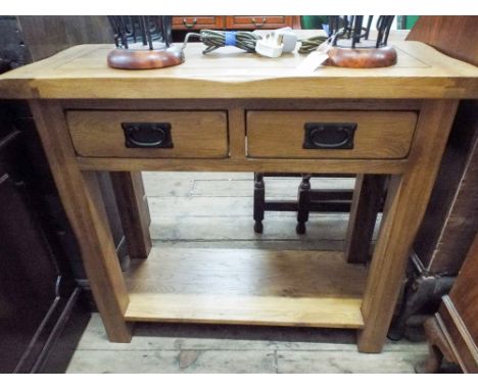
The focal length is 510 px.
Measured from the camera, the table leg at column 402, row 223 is 1.154 m away.
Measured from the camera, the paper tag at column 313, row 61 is 1.034 m away.
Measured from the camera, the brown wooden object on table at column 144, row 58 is 1.040 m away.
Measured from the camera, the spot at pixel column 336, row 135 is 1.047 m away.
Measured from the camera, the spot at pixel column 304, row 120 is 1.035 m away.
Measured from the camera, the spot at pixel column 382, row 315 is 1.328 m away.
